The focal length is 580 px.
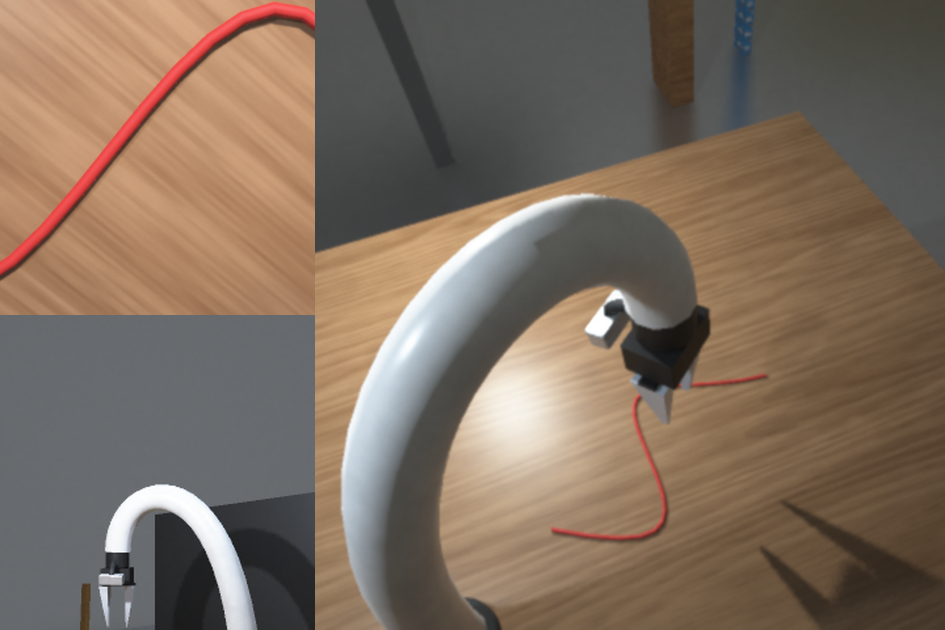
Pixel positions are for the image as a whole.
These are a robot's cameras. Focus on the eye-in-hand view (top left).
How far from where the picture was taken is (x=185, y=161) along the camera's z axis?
0.235 metres

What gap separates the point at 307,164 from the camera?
233 mm

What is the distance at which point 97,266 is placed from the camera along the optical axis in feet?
0.799

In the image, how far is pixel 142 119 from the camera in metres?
0.228

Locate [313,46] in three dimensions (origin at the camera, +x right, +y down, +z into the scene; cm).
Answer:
(6.1, -4.3, 22.5)

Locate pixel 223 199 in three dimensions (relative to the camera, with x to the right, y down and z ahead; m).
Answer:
(0.027, 0.017, 0.237)

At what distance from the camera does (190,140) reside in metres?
0.233

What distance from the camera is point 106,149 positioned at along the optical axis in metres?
0.230

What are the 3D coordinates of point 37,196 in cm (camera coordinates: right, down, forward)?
(-4.9, 1.6, 23.9)

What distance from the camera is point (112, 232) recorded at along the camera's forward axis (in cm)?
24.1

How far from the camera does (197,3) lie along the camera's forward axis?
0.224 meters

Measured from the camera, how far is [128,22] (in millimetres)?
226
